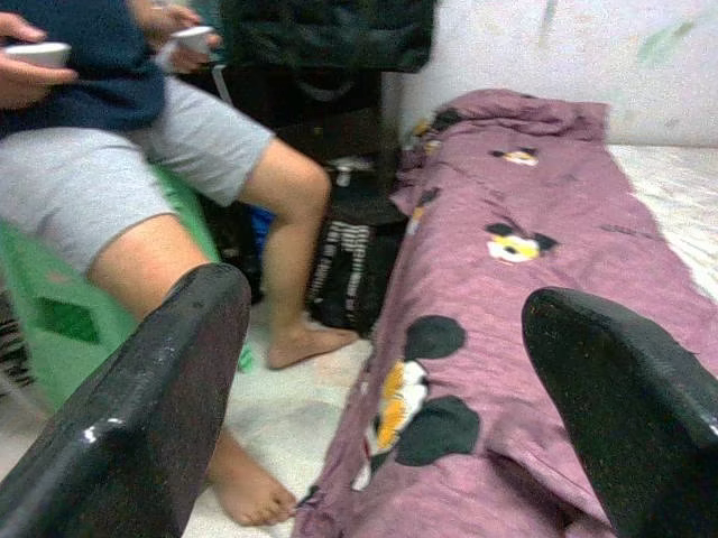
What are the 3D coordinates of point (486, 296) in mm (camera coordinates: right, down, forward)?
(185, 42, 683)

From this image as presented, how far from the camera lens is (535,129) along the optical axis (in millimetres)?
1331

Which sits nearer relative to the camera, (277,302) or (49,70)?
(49,70)

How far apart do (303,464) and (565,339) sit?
95.1 centimetres

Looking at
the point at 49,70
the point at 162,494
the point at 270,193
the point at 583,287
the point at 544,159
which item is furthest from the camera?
the point at 544,159

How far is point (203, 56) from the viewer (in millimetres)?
871

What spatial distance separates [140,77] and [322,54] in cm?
43.7

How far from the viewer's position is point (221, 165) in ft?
2.801

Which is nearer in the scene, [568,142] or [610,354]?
[610,354]

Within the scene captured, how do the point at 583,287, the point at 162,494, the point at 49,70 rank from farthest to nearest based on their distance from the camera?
the point at 583,287 → the point at 49,70 → the point at 162,494

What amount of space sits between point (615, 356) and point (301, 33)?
3.607ft

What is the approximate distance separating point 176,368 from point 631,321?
71mm

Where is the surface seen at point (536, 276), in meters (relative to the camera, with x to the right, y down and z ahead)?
(0.279, 0.013, 0.731)

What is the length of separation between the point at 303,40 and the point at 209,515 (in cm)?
99.9

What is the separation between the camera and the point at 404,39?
1015 millimetres

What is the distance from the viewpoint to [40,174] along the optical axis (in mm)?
579

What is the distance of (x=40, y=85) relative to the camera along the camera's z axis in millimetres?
550

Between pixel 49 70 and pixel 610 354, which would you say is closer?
pixel 610 354

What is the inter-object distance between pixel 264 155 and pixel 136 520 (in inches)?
34.69

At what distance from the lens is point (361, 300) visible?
1.235 metres

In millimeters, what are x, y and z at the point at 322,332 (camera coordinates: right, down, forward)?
(-102, 166, 1191)

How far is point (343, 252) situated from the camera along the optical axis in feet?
3.990

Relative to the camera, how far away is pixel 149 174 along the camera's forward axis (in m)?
0.681
